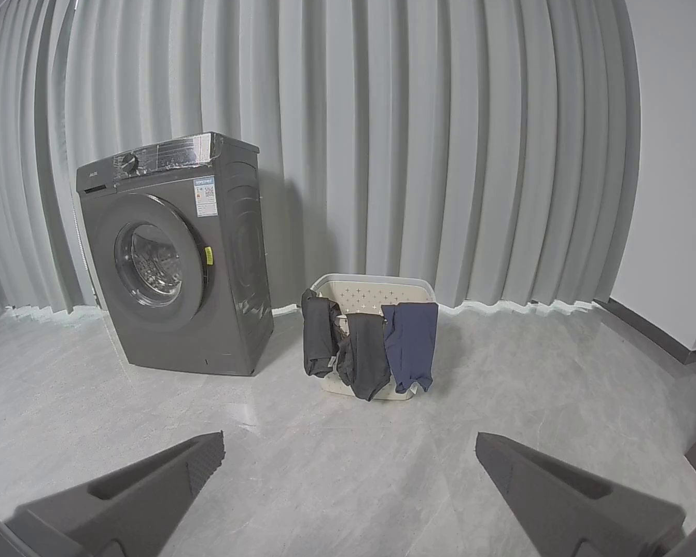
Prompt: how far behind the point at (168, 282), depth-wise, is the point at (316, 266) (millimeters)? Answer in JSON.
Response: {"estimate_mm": 529}

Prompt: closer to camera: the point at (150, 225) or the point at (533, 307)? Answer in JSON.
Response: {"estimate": "point at (150, 225)"}

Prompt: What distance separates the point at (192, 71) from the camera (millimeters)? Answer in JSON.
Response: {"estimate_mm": 1029}

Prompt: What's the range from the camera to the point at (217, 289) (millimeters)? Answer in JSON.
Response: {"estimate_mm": 798}

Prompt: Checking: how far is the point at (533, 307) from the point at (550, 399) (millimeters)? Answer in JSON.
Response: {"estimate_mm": 850}

